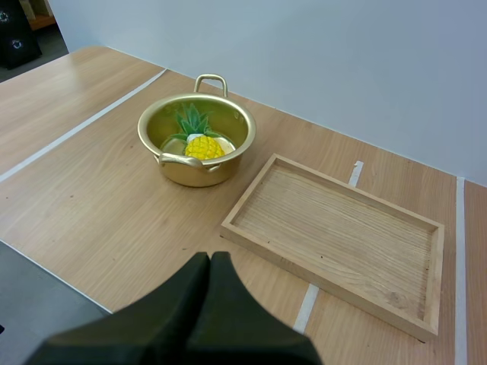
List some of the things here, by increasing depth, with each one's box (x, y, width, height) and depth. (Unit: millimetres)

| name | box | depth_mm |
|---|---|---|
| wooden tray | [221, 155, 223, 186] | 374 |
| yellow toy pineapple | [171, 103, 54, 57] | 415 |
| gold metal pot | [138, 74, 118, 113] | 481 |

